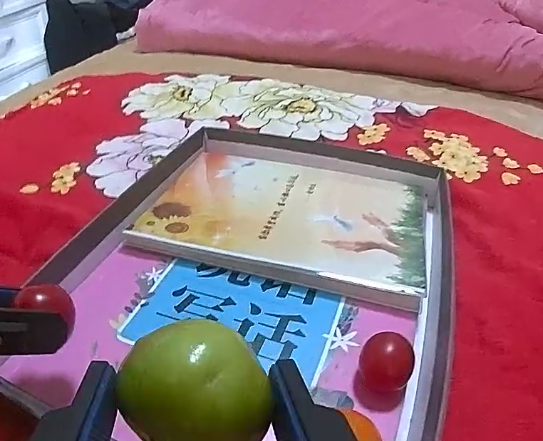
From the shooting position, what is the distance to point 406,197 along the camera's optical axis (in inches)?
13.44

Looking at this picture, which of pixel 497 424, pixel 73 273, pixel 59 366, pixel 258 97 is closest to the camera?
pixel 497 424

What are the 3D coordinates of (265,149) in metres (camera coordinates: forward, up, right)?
(0.390, 0.064, -0.005)

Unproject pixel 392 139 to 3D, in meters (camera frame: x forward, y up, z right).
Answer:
(0.428, 0.083, 0.125)

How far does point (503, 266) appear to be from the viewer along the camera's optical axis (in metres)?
0.278

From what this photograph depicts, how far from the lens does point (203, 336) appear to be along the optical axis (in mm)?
98

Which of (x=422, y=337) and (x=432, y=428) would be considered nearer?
(x=432, y=428)

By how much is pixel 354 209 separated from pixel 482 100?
425mm

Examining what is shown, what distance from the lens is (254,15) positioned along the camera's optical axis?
74.0cm

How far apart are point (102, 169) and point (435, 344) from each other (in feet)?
1.018

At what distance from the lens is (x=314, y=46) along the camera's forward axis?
26.84 inches

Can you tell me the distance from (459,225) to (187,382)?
288 mm

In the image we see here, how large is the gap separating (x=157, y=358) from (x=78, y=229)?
0.243m

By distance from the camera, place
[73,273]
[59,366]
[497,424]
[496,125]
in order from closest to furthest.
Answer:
[497,424]
[59,366]
[73,273]
[496,125]

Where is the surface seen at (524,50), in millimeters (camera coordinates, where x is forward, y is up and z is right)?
(586, 279, 421)

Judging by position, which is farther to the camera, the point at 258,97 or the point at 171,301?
the point at 258,97

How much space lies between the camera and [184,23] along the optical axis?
0.764m

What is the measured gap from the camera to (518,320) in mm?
239

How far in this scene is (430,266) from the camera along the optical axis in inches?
10.70

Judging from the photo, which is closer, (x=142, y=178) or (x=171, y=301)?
(x=171, y=301)

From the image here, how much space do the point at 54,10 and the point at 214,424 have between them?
1.752 meters

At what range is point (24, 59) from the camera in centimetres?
131.1

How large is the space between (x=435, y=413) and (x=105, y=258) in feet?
0.748
